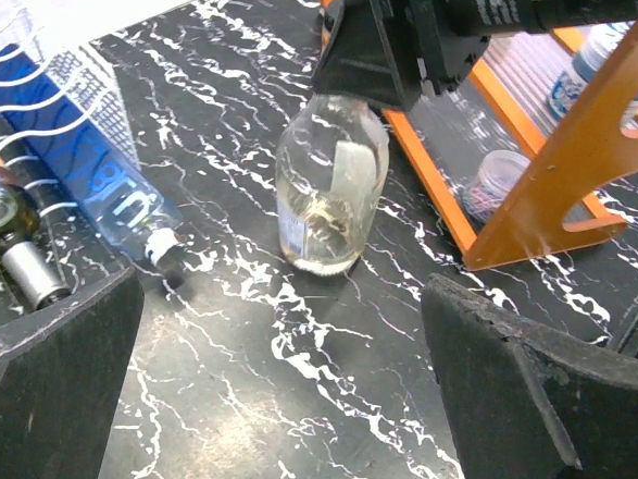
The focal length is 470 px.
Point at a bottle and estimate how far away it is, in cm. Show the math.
Pixel: (330, 157)
Opposite edges: (276, 169), (377, 198)
Size in the image = sqrt((377 - 276)^2 + (198 - 169)^2) = 105 px
Physical size: about 8.4 cm
Distance = focal length * physical size / size in the image = 470 * 8.4 / 105 = 37.6 cm
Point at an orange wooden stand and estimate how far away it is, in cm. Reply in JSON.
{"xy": [593, 151], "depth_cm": 35.2}
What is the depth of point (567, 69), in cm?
37.1
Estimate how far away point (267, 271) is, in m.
0.460
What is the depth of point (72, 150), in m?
0.432
